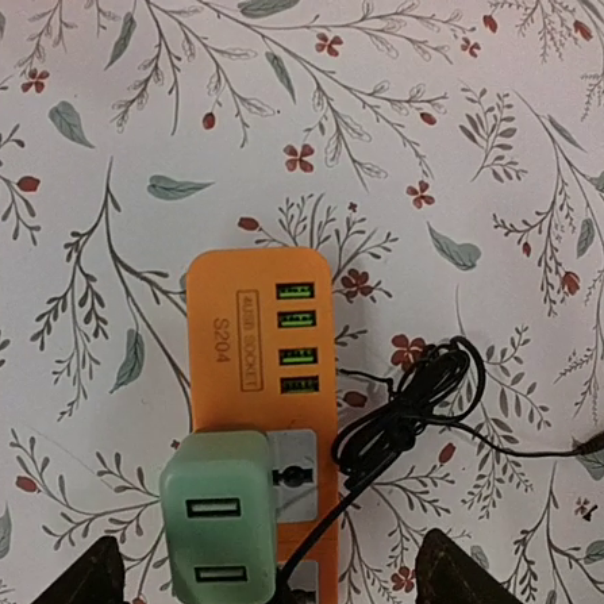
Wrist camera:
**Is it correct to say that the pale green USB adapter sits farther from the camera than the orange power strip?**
No.

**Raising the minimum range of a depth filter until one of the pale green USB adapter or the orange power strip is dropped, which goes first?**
The pale green USB adapter.

